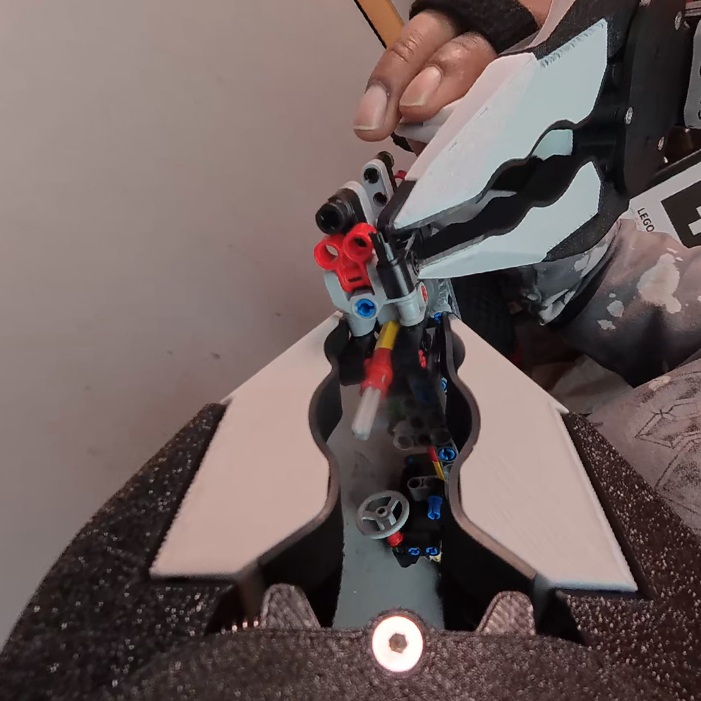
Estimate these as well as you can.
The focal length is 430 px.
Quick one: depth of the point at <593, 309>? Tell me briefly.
Roughly 0.392 m.
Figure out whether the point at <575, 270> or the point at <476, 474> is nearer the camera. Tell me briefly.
Should be the point at <476, 474>.
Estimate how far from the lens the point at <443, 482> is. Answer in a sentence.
It's roughly 0.176 m from the lens.
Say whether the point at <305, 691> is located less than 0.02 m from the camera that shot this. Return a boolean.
False
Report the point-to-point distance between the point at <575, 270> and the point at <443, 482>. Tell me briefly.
0.275 m
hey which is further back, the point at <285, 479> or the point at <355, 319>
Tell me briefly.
The point at <355, 319>, by depth.
